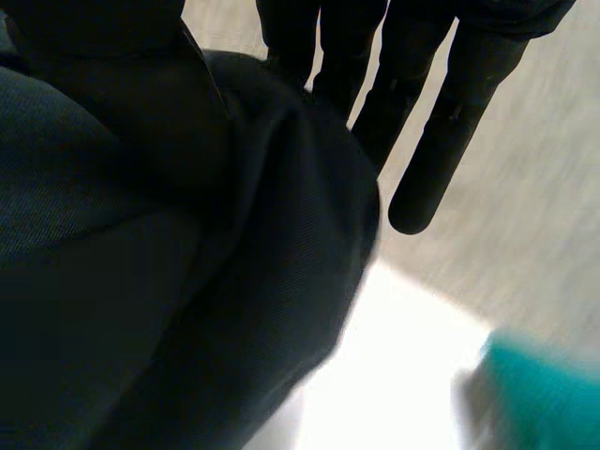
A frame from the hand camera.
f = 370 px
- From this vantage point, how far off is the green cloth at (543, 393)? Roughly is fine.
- 25 centimeters
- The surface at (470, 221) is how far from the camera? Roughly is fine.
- 59 centimeters
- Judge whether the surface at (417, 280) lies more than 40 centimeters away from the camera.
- yep
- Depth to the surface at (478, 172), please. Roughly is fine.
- 57 centimeters
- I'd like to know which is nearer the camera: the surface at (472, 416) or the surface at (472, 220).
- the surface at (472, 416)
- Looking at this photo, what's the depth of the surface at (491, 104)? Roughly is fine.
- 55 centimeters
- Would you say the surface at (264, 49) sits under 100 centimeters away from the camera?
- yep
